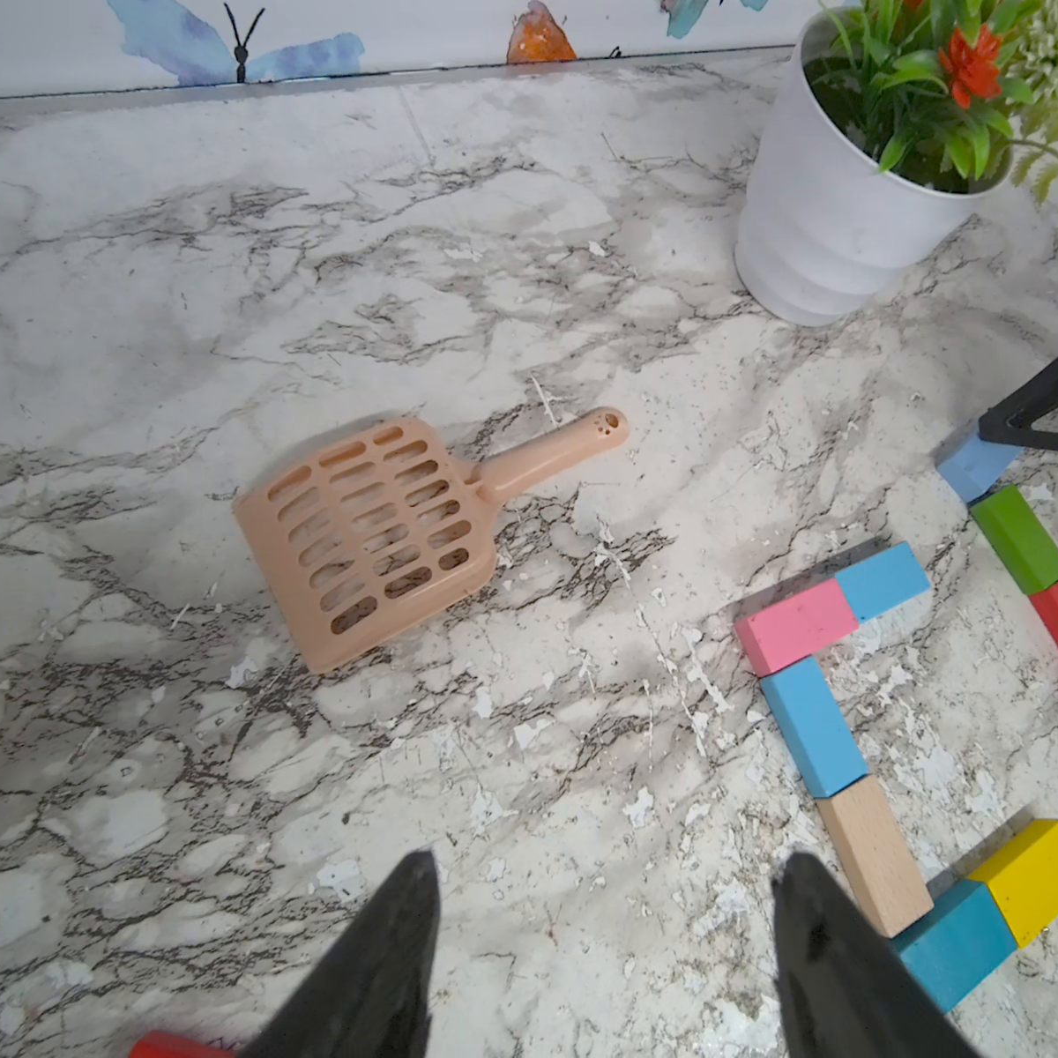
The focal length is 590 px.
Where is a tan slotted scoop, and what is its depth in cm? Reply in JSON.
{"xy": [369, 531], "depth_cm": 26.3}
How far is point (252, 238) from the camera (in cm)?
32.1
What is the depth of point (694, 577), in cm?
31.9
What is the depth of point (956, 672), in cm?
34.1
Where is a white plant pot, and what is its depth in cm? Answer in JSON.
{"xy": [839, 226], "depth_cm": 31.7}
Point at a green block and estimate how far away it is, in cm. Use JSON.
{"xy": [1004, 516], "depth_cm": 36.8}
